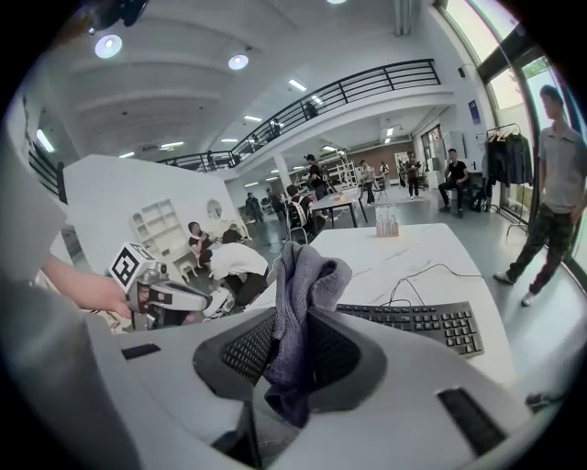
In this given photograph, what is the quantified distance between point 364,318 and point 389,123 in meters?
5.777

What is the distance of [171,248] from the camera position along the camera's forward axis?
93.54 inches

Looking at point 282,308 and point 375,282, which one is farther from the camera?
point 375,282

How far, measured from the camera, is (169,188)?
7.680ft

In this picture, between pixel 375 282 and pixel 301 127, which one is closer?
pixel 375 282

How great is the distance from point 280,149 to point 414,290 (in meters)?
4.849

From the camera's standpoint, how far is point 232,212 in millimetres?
3788

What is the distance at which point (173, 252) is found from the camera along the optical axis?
223.9 cm

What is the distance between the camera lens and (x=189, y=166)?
4000mm

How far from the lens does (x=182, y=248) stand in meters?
2.384

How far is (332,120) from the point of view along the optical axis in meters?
2.926

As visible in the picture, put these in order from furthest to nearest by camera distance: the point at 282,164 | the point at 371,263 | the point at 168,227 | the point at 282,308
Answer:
the point at 282,164, the point at 168,227, the point at 371,263, the point at 282,308

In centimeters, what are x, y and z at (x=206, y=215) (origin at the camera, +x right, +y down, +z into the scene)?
(-223.1, -58.1, 316.1)

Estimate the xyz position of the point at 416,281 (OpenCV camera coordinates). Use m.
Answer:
(0.348, 0.123, 0.305)

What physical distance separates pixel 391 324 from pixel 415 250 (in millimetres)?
347

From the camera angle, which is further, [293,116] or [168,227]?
[293,116]

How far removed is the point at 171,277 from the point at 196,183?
7.716 feet

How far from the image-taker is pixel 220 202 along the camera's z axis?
3.539 meters

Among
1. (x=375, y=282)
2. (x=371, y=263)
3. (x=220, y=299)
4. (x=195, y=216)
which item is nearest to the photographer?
(x=375, y=282)

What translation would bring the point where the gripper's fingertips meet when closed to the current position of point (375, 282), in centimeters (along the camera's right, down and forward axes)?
(25.1, 8.0, 26.3)

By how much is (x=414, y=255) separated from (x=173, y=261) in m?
3.358

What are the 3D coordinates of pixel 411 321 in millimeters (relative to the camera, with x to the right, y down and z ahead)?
(240, 172, 205)

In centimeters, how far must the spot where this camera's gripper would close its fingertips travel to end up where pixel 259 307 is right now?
38.4

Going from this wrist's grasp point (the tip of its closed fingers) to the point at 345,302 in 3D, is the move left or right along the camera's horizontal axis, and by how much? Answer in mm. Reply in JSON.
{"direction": "right", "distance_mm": 147}

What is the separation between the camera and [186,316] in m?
0.197

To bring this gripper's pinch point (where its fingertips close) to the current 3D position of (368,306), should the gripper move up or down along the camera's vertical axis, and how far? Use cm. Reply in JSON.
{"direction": "down", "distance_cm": 10.8}

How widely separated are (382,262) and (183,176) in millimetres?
4054
